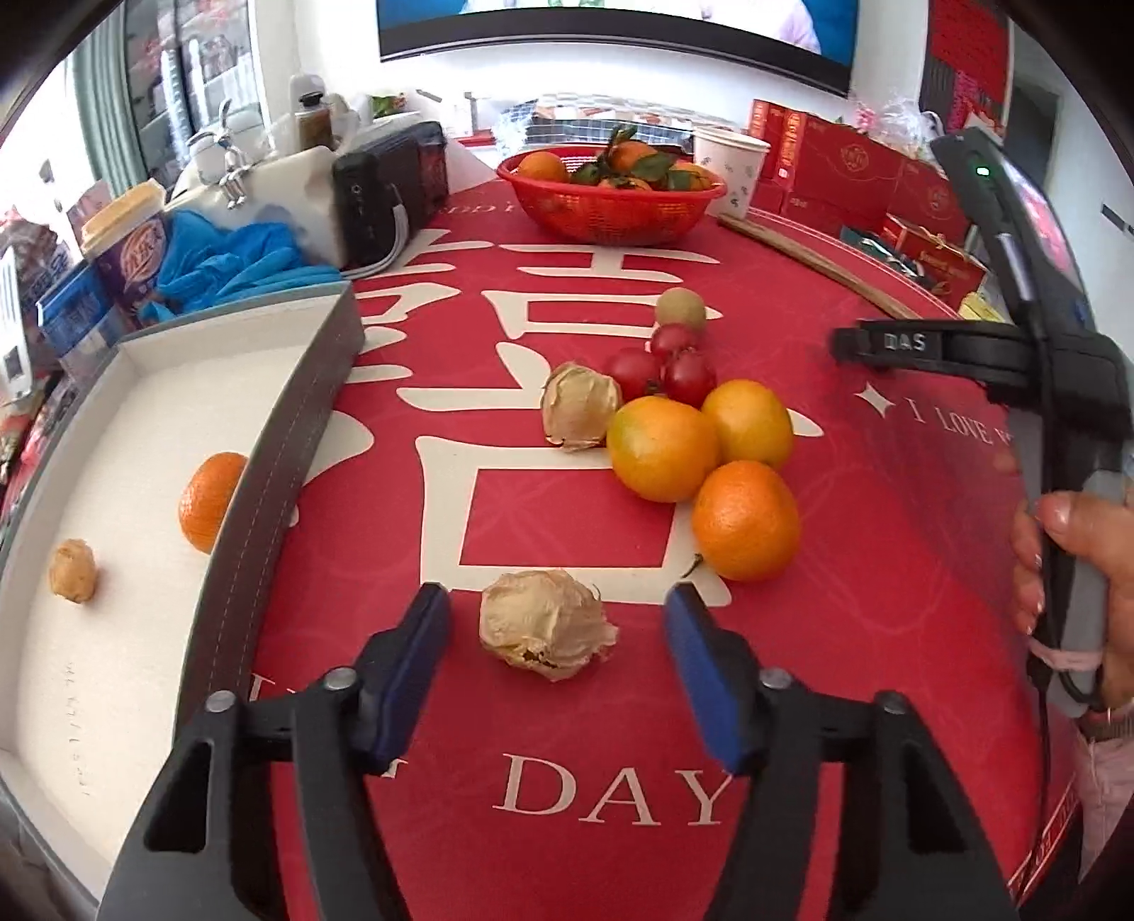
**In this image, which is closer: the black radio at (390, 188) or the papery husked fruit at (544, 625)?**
the papery husked fruit

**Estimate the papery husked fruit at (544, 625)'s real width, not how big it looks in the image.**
0.033 m

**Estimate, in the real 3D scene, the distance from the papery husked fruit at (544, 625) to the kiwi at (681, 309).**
0.157 m

